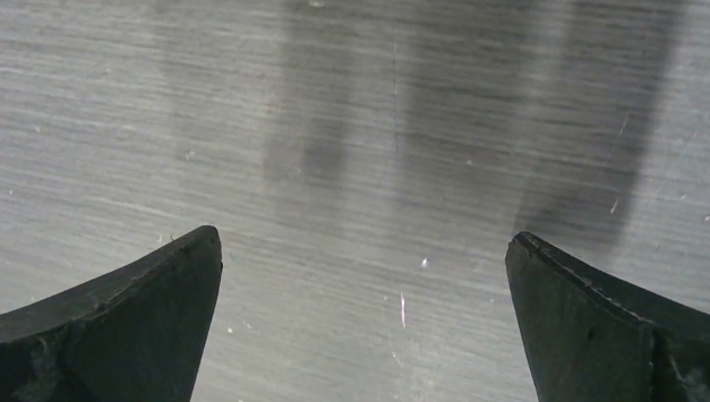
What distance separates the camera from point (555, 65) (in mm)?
126

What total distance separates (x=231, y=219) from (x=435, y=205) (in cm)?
8.0

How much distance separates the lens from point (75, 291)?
0.326ft

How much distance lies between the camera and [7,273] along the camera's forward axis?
0.852 feet

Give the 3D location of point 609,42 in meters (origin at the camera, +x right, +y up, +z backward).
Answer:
(0.064, 0.040, -0.119)

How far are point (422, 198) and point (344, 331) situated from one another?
72mm

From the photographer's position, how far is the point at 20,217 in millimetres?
233

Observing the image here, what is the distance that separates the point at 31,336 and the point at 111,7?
126 mm

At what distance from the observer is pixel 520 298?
0.137 metres

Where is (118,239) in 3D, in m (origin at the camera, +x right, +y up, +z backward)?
(-0.103, -0.017, -0.217)

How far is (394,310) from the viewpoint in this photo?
0.608 ft

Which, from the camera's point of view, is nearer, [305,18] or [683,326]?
[683,326]

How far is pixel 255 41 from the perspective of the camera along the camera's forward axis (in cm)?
15.1

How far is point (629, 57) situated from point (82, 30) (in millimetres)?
173

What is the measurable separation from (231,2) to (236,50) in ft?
0.047

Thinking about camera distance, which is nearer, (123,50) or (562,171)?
(562,171)

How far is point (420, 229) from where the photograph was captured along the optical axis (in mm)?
164

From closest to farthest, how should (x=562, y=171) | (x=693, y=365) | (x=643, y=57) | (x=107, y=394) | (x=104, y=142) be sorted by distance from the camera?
(x=693, y=365)
(x=107, y=394)
(x=643, y=57)
(x=562, y=171)
(x=104, y=142)

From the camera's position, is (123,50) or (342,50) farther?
(123,50)

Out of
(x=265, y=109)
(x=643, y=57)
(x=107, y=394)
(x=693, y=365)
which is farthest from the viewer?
(x=265, y=109)

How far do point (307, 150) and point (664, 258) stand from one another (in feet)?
0.376

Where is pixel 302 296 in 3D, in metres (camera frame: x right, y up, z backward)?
(-0.020, -0.038, -0.198)

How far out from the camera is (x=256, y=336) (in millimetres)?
219
